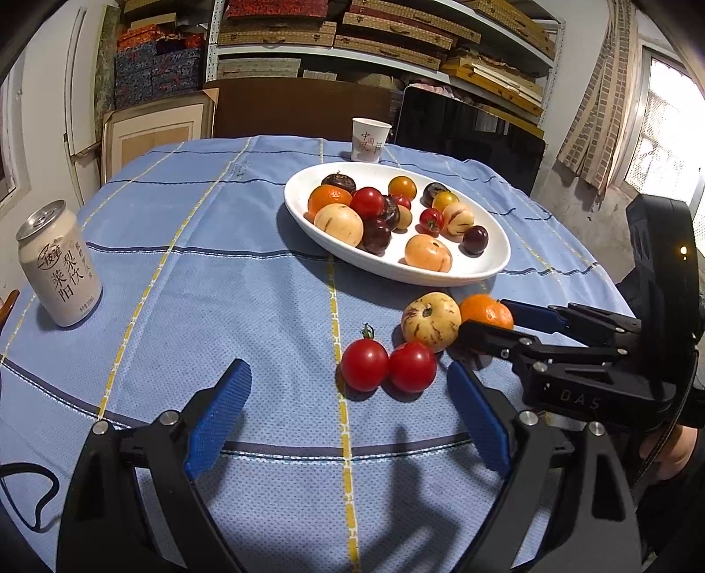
[request] I'd like the distance from the camera to the spot at pixel (206,415). In metres, please. A rough figure will do.
[reply] 0.07
[request] Where along the depth axis is the spot at pixel (351,314), counting from the camera (metres)? A rough figure will do.
[reply] 0.20
[request] What's the camera depth reading for the spot at pixel (250,77) (metres)? A rough figure will do.
[reply] 0.91
[request] Which has the lower depth value, the spot at pixel (410,125) or the spot at pixel (298,425)?
[reply] spot at pixel (298,425)
[request] What distance is the spot at pixel (317,107) from the camera at (metres)? A rough figure will do.
[reply] 1.04
[request] what is distance of the spot at pixel (306,515) to the camera
In metres, please. A rough figure will do.
[reply] 0.10
[request] How far is the spot at pixel (410,125) away from the spot at pixel (298,425) (metres)? A rough figure will do.
[reply] 1.34
